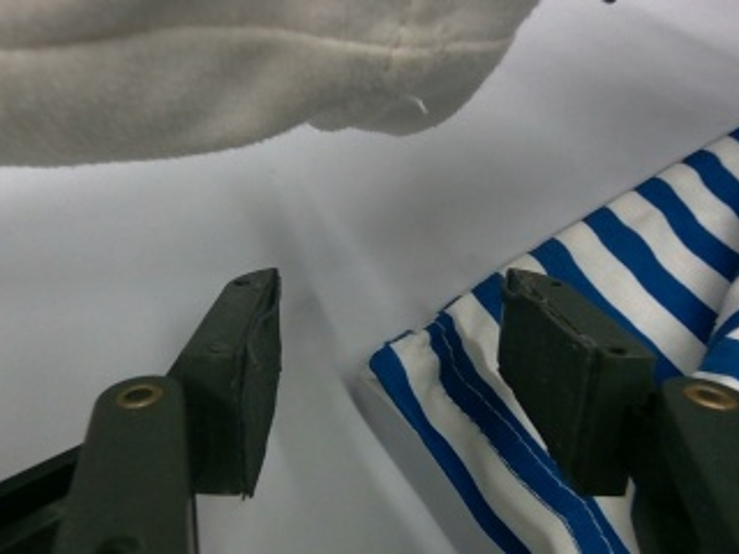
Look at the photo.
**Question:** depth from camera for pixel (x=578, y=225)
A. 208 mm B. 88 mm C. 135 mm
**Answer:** C

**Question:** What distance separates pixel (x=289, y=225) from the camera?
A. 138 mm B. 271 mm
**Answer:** A

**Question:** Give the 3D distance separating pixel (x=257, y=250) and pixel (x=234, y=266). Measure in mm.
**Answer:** 8 mm

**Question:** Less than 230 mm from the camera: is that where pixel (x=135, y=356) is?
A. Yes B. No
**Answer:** A

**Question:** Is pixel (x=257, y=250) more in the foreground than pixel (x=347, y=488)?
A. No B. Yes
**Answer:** A

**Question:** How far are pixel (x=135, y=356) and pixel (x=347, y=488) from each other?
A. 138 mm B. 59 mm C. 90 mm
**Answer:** B

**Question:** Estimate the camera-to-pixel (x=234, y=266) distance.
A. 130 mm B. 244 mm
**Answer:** A

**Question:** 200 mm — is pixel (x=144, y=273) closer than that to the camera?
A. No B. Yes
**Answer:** B

